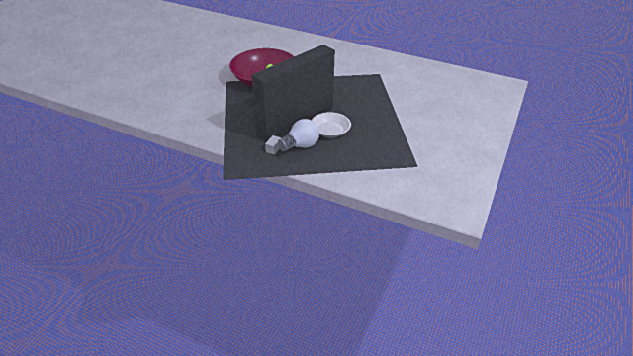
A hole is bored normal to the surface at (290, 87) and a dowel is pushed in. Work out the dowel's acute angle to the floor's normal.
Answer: ~90 degrees
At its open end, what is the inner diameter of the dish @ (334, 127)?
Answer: ~3 in
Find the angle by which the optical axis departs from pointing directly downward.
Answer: ~49 degrees
